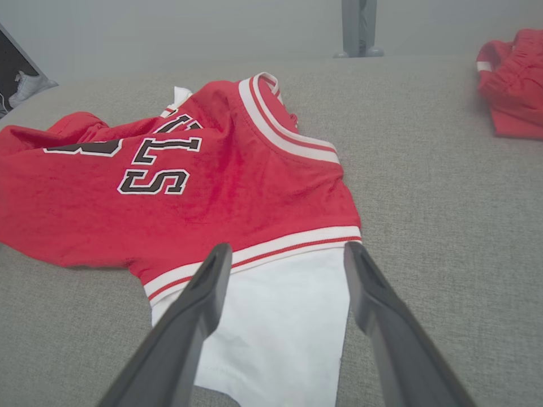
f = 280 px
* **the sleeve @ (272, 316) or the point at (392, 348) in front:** point at (392, 348)
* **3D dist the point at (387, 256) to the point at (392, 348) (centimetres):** 13.2
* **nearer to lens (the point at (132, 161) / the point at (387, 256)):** point at (387, 256)
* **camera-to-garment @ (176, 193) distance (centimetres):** 24.0
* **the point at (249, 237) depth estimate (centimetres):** 21.2
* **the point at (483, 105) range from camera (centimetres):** 25.6
